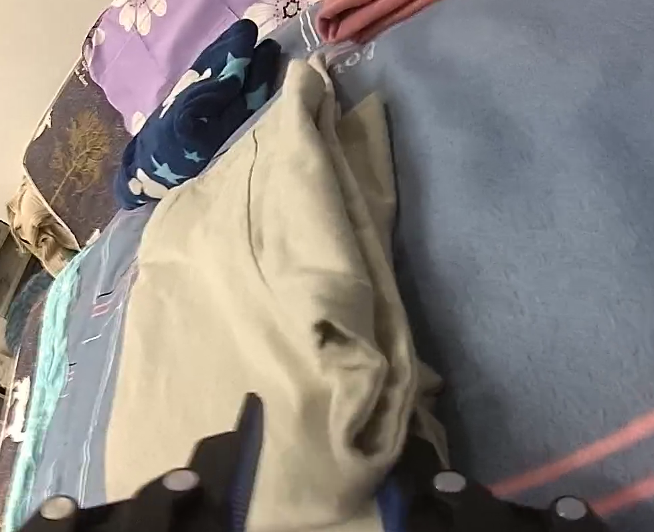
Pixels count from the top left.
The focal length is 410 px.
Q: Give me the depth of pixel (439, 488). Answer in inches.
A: around 2.7 in
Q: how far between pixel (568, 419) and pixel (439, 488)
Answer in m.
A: around 0.039 m
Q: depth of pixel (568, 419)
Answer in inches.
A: around 3.2 in
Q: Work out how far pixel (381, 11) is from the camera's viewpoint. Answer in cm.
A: around 25.7 cm
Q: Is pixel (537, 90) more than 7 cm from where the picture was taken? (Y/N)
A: Y
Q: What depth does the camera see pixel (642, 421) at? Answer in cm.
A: around 6.7 cm
